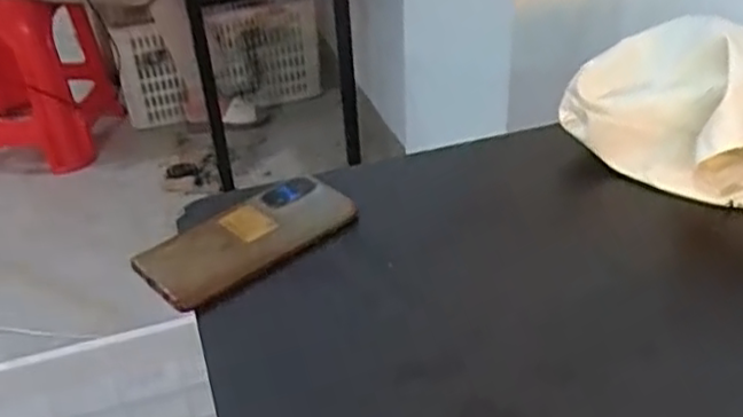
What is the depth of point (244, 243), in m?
0.583
